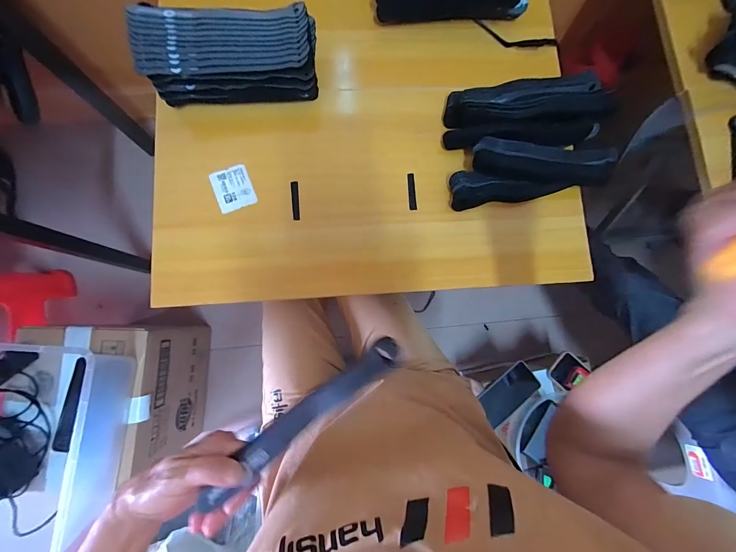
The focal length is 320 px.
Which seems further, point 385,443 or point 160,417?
point 160,417

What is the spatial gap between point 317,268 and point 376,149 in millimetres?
191

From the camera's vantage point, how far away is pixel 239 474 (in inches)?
9.93

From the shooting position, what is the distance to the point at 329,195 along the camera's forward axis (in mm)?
438

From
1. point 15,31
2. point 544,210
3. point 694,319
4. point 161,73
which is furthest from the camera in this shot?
point 15,31

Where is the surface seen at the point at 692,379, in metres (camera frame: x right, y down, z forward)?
(0.224, 0.071, 0.220)

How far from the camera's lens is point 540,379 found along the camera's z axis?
2.434 feet

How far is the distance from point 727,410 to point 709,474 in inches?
6.94

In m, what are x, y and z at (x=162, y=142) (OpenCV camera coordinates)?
(-0.274, -0.178, 0.426)

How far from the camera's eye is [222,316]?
83.8cm

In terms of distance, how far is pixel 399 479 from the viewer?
0.243 metres

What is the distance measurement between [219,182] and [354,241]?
0.196 metres

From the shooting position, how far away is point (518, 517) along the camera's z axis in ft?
0.682

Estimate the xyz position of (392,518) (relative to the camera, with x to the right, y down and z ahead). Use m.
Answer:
(0.017, 0.162, 0.212)

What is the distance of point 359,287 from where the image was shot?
445mm

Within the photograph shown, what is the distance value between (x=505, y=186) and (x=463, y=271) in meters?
0.127

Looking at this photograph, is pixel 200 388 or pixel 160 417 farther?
pixel 200 388

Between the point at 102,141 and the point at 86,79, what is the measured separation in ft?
0.863

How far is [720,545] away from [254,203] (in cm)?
50.7

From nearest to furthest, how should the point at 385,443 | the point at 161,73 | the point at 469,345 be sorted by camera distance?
the point at 385,443 → the point at 161,73 → the point at 469,345

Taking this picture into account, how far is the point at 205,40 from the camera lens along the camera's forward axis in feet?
1.246

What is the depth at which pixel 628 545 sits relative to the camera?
187 mm

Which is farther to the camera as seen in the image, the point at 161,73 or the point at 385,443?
the point at 161,73
